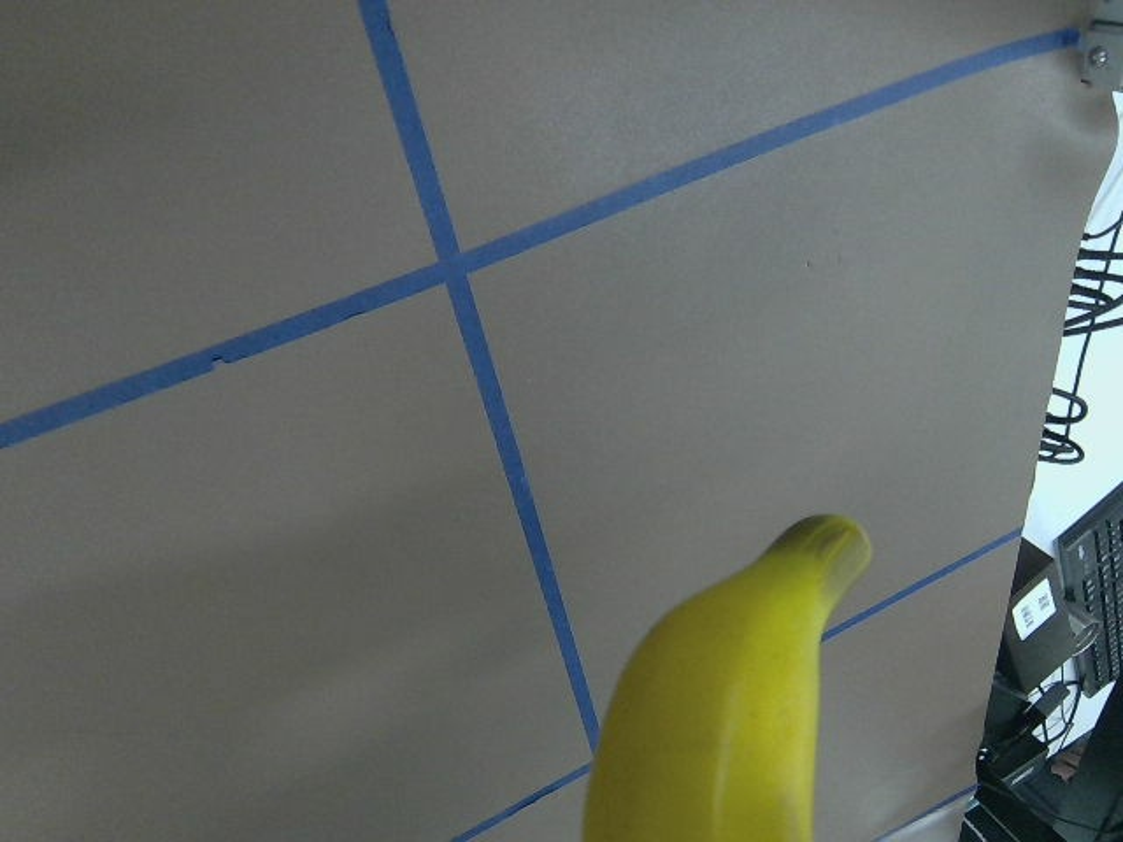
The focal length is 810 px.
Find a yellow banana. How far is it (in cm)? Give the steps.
Pixel: (704, 758)
Edges: (630, 662), (817, 700)
Span in the image = √((817 - 630)² + (700 - 662)²) = 191 px
Real span ≈ 3.5 cm
Depth = focal length · real span / span in the image = 810 · 3.5 / 191 = 14.8 cm
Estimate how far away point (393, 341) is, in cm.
35.5
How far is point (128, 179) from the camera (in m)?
0.283
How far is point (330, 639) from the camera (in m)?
0.423
